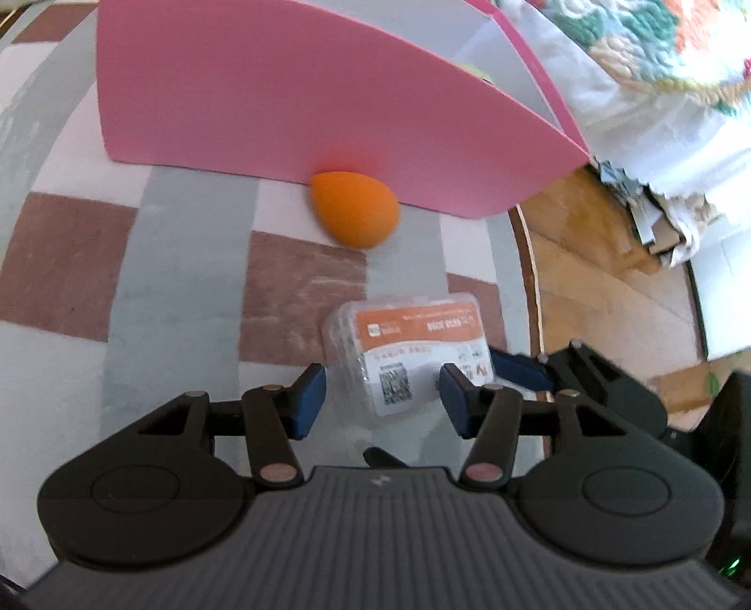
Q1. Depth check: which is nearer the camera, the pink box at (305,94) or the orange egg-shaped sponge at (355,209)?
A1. The pink box is closer to the camera.

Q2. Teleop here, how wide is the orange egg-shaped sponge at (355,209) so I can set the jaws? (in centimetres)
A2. 5 cm

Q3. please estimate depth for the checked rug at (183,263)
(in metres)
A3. Approximately 0.14 m.

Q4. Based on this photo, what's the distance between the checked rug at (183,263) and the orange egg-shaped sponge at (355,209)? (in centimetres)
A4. Roughly 9 cm in a straight line.

